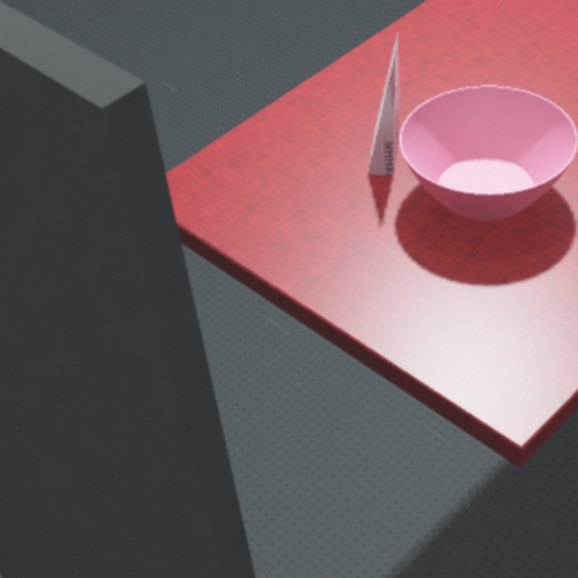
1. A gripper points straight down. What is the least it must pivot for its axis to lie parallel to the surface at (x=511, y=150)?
36°
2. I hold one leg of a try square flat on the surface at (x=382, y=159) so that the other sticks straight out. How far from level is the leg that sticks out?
0°
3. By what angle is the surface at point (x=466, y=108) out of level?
64°
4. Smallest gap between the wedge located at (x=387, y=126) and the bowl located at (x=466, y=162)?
13 millimetres
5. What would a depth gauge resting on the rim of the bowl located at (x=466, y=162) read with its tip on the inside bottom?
65 millimetres
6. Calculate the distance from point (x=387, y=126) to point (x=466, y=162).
101 millimetres
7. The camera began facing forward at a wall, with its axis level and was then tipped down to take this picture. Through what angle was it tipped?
45°
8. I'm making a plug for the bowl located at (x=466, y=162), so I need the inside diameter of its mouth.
171 millimetres
